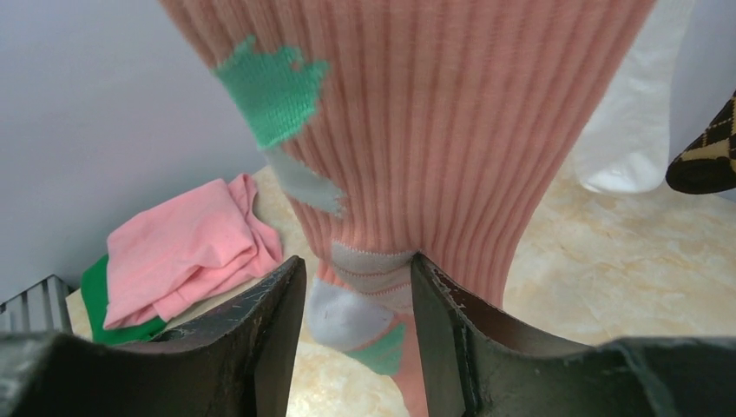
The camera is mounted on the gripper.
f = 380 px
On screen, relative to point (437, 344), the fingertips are higher.
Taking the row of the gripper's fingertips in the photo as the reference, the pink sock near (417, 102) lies above it.
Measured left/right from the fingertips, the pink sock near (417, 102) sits 16 mm to the right.
